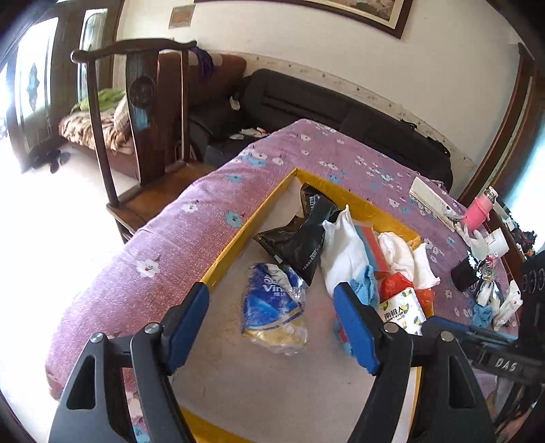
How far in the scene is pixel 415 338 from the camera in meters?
0.066

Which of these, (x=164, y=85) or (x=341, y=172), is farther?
(x=164, y=85)

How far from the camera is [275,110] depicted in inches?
54.07

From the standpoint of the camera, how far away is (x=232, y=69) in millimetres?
1249

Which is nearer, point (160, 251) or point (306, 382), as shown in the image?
point (306, 382)

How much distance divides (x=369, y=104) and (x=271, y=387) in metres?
1.843

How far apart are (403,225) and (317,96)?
1.415m

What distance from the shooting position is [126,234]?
614 millimetres

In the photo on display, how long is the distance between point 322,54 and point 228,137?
1066 mm

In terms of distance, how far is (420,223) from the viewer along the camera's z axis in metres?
0.390

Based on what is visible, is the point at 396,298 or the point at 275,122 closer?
the point at 396,298

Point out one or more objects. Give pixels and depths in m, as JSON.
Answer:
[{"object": "white bag", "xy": [344, 251], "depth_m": 0.218}, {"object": "crumpled blue wrapper", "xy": [272, 310], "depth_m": 0.150}, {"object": "wooden chair", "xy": [143, 112], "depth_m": 0.499}, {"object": "dark sofa", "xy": [306, 99], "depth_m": 1.319}]

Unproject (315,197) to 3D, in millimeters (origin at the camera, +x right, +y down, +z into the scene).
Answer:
(55, -40, 254)

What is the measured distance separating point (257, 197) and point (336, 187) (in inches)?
4.56

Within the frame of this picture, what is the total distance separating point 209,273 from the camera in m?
0.148

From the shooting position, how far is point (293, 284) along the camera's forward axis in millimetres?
184

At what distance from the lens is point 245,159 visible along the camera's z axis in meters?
0.354

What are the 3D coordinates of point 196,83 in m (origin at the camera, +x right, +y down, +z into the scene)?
(-0.467, -0.900, 1.008)
